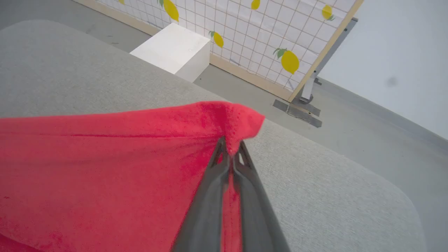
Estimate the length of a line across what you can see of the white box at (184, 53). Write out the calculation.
True size: about 29.3 cm
Opposite edges: (151, 37), (208, 65)
Size in pixels = sqrt((208 - 151)^2 + (65 - 37)^2) = 64 px
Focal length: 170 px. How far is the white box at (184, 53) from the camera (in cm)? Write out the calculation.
Depth = focal length * true size / size in pixels = 170 * 29.3 / 64 = 77.8 cm
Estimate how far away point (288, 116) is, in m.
0.849
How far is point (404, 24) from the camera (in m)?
0.585
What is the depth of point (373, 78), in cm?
77.0
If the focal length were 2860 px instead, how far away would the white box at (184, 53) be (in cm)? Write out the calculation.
Depth = focal length * true size / size in pixels = 2860 * 29.3 / 64 = 1309.3 cm
